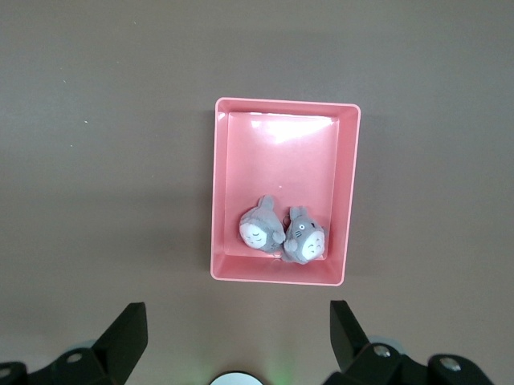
How broad is the pink bin at <290, 151>? Tell me briefly.
24.6 cm wide.
Does a 4.7 cm opening suffice to grasp the grey plush toy at <261, 228> across its width? Return a boolean.
False
